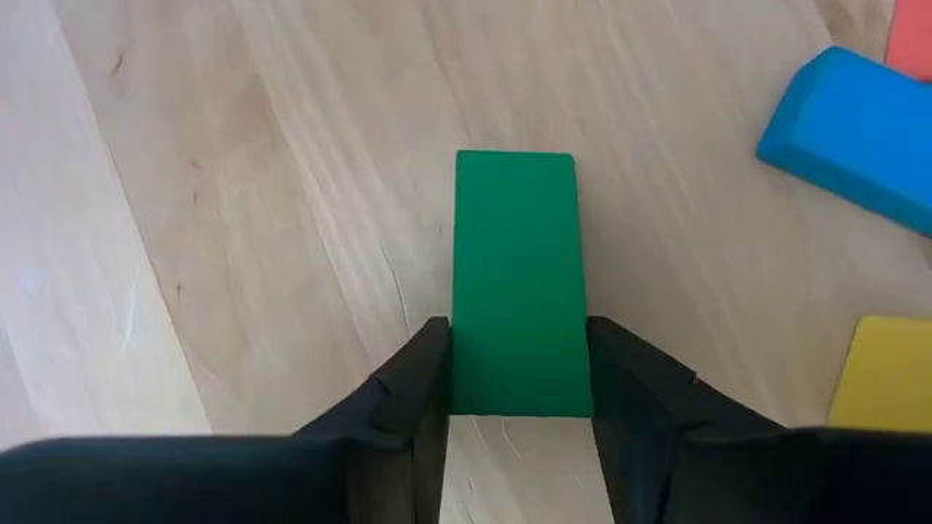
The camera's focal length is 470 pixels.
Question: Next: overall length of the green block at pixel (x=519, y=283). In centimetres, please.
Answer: 5.9

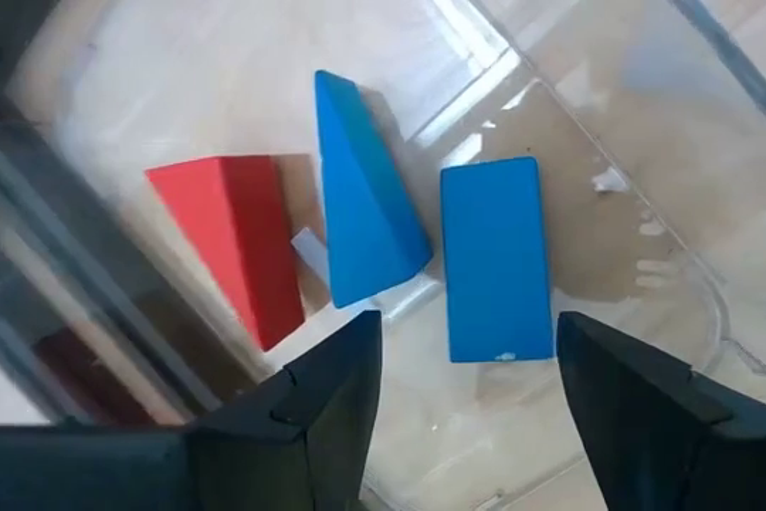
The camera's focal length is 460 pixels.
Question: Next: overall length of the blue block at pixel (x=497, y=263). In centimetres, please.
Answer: 5.7

